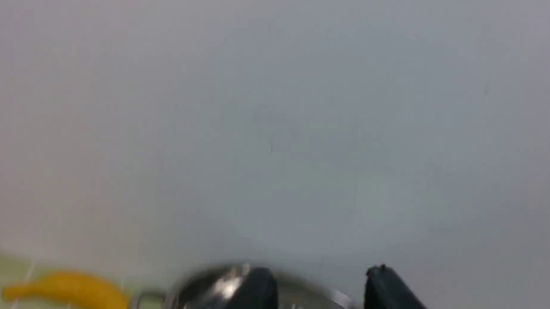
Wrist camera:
**farther from camera: the spot at (506, 231) or the spot at (488, 65)?**
spot at (506, 231)

**From the camera's point of view, is the spot at (378, 24) more than 0.35 m away? True or false?**
true

**Depth estimate for the spot at (266, 60), please. Measure in meters. Leave out the unit.**
0.526

